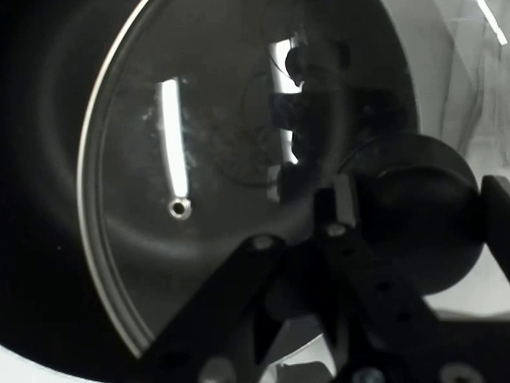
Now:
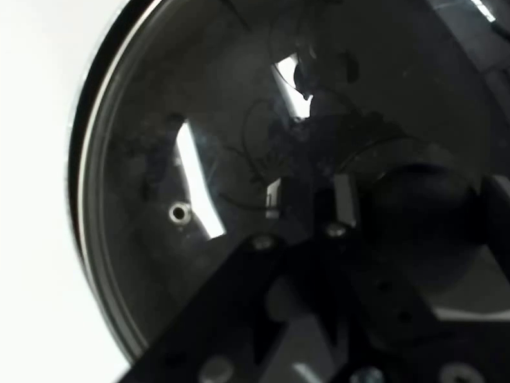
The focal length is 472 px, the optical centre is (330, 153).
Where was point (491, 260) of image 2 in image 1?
moved
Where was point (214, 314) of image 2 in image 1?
on the gripper
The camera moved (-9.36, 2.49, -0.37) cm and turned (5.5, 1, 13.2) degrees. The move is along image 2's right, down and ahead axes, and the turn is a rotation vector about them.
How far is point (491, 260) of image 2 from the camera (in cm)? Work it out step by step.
Same point in image 1: it moved, so can't triangulate
Depth ≈ 16.1 cm
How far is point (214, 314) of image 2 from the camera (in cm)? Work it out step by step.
Same point in image 1: it moves with the camera, so can't triangulate
Depth ≈ 9.4 cm
